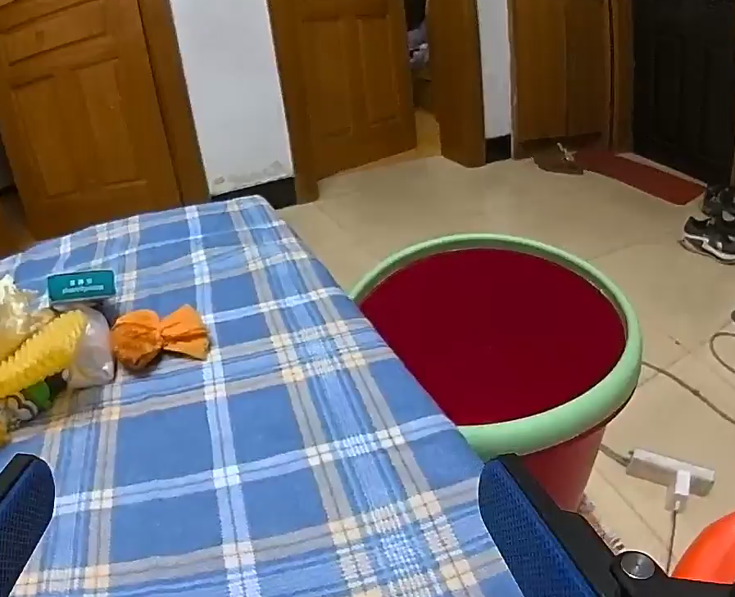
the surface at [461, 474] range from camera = 0.228 m.
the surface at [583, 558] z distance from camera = 0.073 m.
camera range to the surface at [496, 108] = 2.332 m.
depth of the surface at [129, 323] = 0.312 m.
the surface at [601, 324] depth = 0.392 m.
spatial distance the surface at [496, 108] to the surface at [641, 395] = 1.743 m.
